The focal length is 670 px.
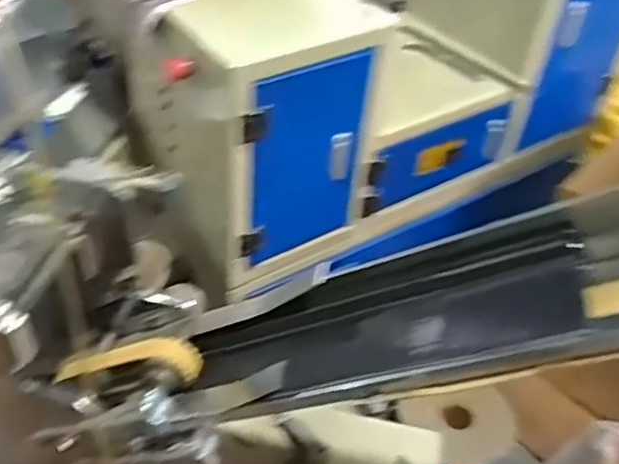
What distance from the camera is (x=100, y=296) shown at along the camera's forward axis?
35.56 inches

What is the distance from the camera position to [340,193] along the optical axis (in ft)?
3.897

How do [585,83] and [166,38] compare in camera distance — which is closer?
[166,38]

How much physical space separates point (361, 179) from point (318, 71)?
21.5cm

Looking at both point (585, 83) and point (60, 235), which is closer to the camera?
point (60, 235)

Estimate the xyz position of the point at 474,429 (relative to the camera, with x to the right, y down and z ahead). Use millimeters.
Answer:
(369, 444, 1549)

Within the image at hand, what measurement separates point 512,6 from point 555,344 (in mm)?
984

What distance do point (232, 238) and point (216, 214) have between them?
0.153 feet

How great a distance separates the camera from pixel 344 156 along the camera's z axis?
1.104 metres

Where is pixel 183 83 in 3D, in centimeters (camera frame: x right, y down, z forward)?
(-19.1, -22.4, 100.5)

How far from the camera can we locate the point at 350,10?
1.024 metres

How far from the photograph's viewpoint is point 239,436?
35.46 inches

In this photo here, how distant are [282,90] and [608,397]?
998mm

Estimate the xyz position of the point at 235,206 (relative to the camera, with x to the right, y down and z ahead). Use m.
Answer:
(-0.115, -0.039, 1.037)

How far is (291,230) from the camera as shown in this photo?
1.227 m

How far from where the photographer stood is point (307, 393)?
0.629 meters

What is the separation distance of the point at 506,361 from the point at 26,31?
1164mm

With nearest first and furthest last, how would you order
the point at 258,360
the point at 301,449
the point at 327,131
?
the point at 258,360, the point at 301,449, the point at 327,131

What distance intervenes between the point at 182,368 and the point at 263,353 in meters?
0.097

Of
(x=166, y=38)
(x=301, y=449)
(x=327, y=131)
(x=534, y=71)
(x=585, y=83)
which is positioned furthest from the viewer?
(x=585, y=83)

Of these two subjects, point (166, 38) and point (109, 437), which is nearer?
point (109, 437)

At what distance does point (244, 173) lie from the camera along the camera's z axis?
99.6 cm

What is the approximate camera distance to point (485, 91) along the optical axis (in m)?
1.273
